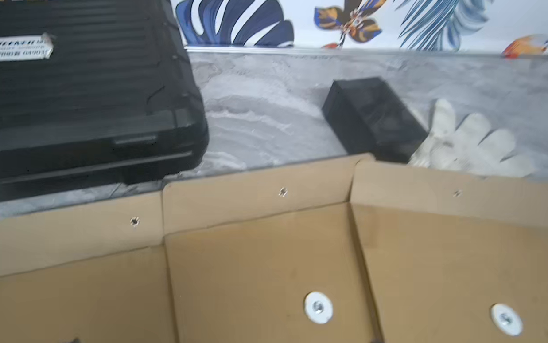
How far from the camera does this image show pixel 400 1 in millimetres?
516

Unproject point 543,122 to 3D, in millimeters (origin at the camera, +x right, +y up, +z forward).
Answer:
(402, 66, 540)

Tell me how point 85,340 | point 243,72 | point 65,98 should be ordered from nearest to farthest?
1. point 85,340
2. point 65,98
3. point 243,72

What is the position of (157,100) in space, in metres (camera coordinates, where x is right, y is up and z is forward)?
(-0.108, 0.061, 0.265)

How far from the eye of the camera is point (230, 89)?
42.5 centimetres

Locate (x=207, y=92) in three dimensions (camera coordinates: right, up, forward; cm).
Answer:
(-9.5, 10.2, 41.1)

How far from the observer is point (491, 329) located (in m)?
0.291

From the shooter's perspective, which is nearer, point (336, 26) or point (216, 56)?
point (216, 56)

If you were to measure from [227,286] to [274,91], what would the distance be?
0.283 m

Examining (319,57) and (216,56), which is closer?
(216,56)

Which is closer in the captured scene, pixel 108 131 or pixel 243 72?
pixel 108 131

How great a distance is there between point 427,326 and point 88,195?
327mm

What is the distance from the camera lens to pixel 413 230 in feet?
1.115

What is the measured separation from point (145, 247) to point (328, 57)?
0.420 m

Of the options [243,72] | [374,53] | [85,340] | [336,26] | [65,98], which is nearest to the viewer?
[85,340]

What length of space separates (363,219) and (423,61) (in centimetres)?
38.2

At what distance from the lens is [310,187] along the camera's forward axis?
0.316 meters

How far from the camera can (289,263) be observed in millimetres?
283

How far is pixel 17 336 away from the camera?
0.186 metres

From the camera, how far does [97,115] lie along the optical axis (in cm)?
23.8

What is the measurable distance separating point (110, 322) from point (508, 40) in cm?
73.3

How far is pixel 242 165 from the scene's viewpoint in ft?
1.134

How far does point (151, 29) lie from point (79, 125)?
156 millimetres
